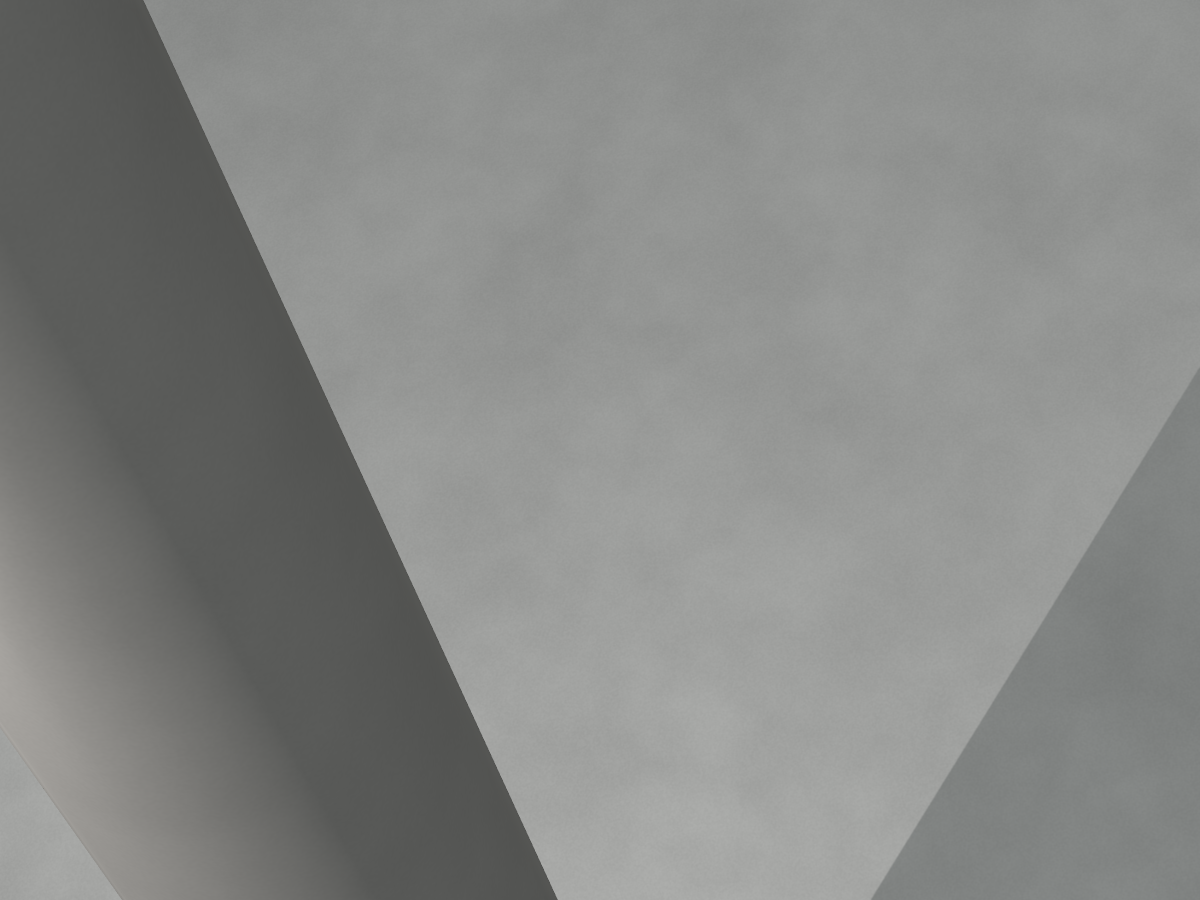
The range from the camera to pixel (837, 649) is 35.6 in.
The photo places pixel (426, 880) at a depth of 20.0 in.
The estimated depth of pixel (101, 21) from the camera is 14.4 in.
